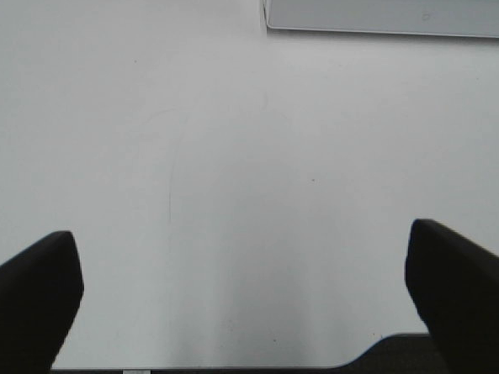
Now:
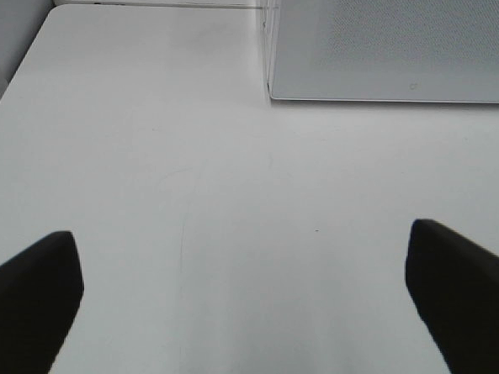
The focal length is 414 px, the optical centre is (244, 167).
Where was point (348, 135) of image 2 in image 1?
[351, 72]
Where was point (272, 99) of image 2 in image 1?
[268, 28]
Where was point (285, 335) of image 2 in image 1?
[276, 289]
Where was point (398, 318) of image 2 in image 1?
[393, 272]
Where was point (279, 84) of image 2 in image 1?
[276, 12]
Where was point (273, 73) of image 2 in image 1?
out of view
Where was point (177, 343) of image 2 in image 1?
[164, 297]
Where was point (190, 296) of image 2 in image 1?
[178, 248]
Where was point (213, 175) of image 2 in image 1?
[202, 116]
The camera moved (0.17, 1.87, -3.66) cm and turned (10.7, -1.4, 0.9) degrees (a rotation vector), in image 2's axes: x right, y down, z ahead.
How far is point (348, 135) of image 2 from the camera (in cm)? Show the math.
Same point in image 1: (351, 72)
Lens distortion: small
With the camera's turn undone = (351, 72) rotated by (-10.7, 1.4, -0.9) degrees = (358, 149)
Shift in y = 149 - 135 = 14 px
Pixels from centre = 149 - 167 = -18 px
Depth = (focal length · move down - pixels from centre · move ahead) / shift = (414 · 1.87 - (-18) · (-3.66)) / 14 = (774.18 - 65.88) / 14 = 708.3 / 14 = 50.6 cm
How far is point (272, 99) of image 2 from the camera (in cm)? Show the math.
Same point in image 1: (268, 28)
Lens distortion: small
With the camera's turn undone = (268, 28) rotated by (-10.7, 1.4, -0.9) degrees = (275, 109)
Shift in y = 109 - 99 = 10 px
Pixels from centre = 109 - 167 = -58 px
Depth = (focal length · move down - pixels from centre · move ahead) / shift = (414 · 1.87 - (-58) · (-3.66)) / 10 = (774.18 - 212.28) / 10 = 561.9 / 10 = 56.2 cm
